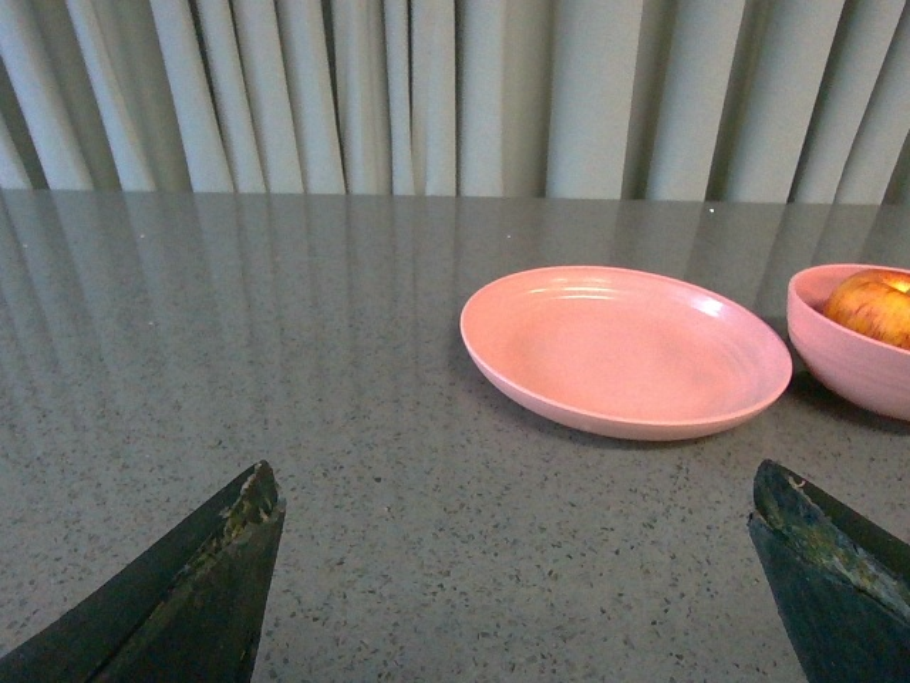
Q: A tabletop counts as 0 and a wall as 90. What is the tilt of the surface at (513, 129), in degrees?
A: 87 deg.
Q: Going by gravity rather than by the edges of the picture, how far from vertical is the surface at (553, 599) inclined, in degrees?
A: 90 deg.
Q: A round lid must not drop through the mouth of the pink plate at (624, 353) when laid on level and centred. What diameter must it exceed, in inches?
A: 7.4 inches.
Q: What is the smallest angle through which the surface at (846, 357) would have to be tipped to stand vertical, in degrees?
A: 16 deg.
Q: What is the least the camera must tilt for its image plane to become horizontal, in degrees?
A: 62 deg.
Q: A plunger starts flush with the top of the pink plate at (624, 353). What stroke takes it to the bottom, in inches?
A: 0.9 inches.
